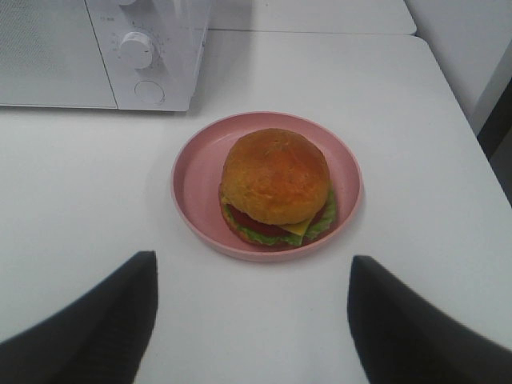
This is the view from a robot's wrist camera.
Prompt: From the camera's view, is it untrue that the round button at [148, 91] is not to the right of the burger?
(A) no
(B) yes
Response: (A)

Prompt: If the picture loses rows of pixels from its top, does the dial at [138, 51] outlast the burger?
(A) yes
(B) no
Response: (B)

Prompt: Someone sees this photo directly on a screen. Which half, left or right, should they look at to find the round button at [148, 91]?
(A) right
(B) left
Response: (B)

Prompt: A helper must lay a rope straight from the camera to one object. Which requires the shortest rope, the burger or the round button at [148, 91]?
(A) the round button
(B) the burger
Response: (B)

Prompt: Starting at the camera, which would the arm touch after the shorter straight move, the round button at [148, 91] or the burger?
(A) the round button
(B) the burger
Response: (B)

Prompt: If you resized a life-size image of the round button at [148, 91] to match the actual dimensions of the burger, would you be enlarging it?
(A) no
(B) yes
Response: (B)

